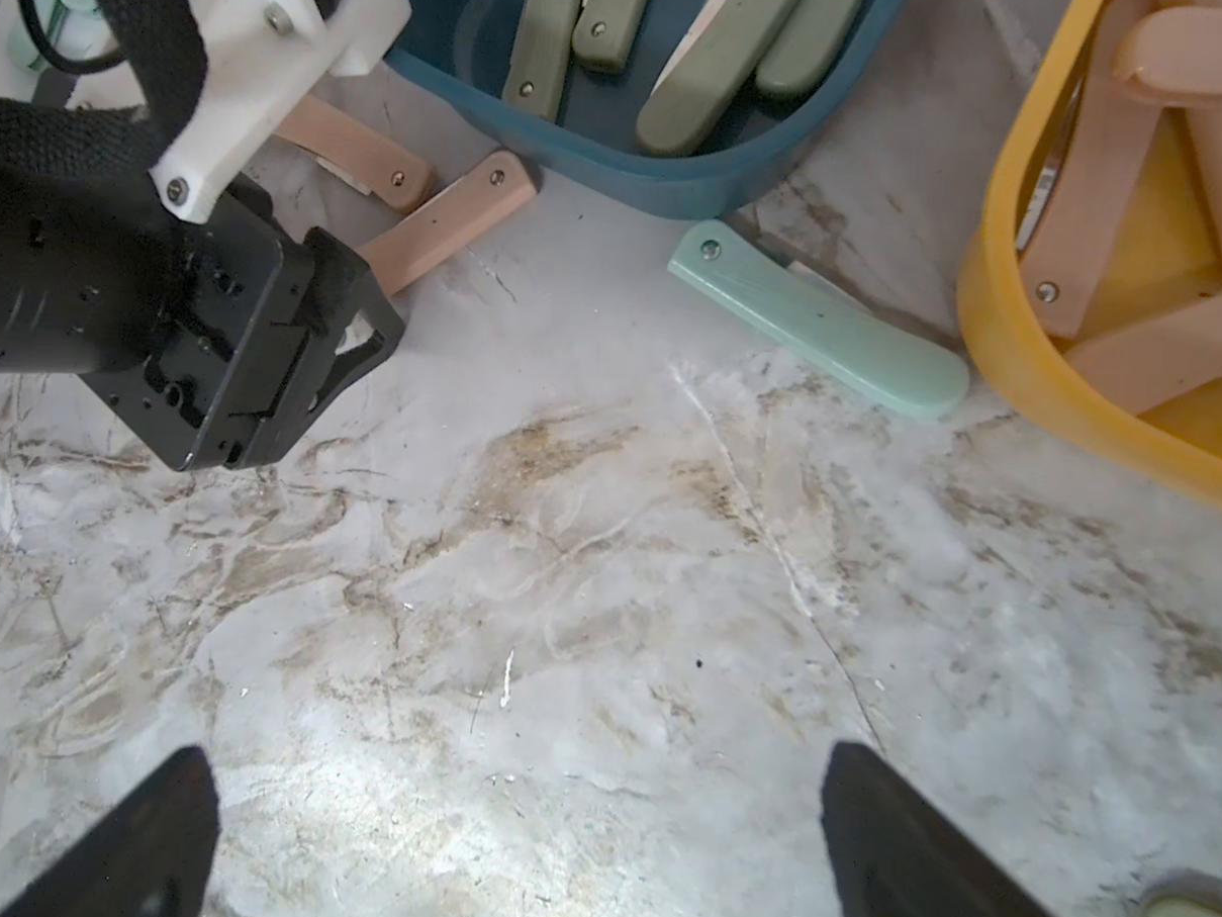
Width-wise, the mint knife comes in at 0.9 inches.
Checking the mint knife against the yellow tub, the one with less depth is the yellow tub.
